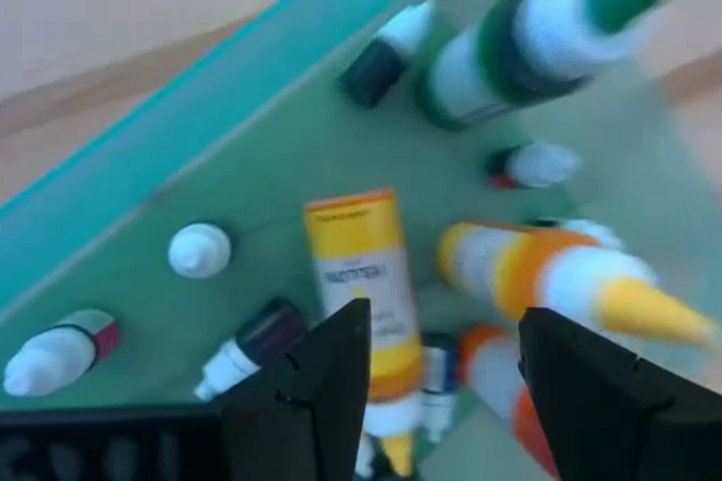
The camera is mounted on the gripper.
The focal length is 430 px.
Query: Viewing this photo upside down, on which side of the yellow bottle located at (352, 222) does the green bottle located at (531, 54) appear: left or right?
Result: Left.
Query: Tapping the green bottle located at (531, 54) on its right side as the camera sees it: will that move the green bottle located at (531, 54) away from the yellow bottle located at (352, 222)?
Result: No.
